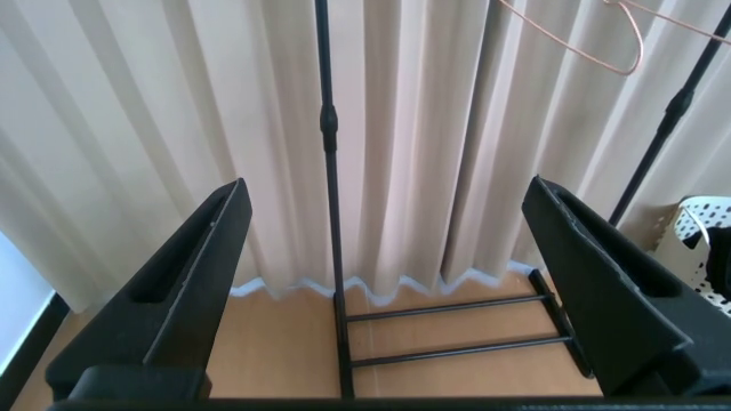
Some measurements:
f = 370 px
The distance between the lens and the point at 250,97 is 90.9 centimeters.
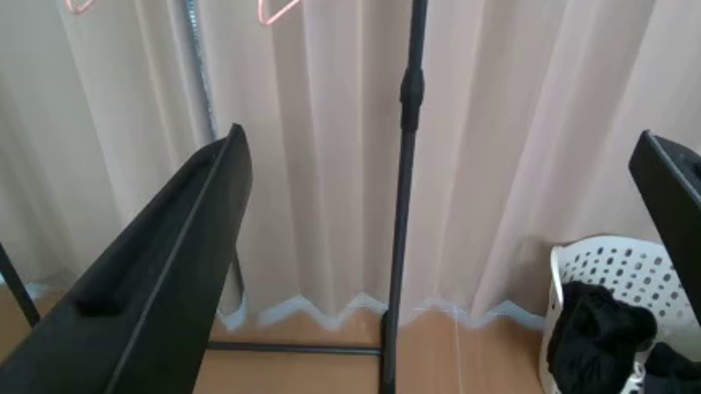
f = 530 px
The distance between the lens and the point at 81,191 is 122.0 centimeters.
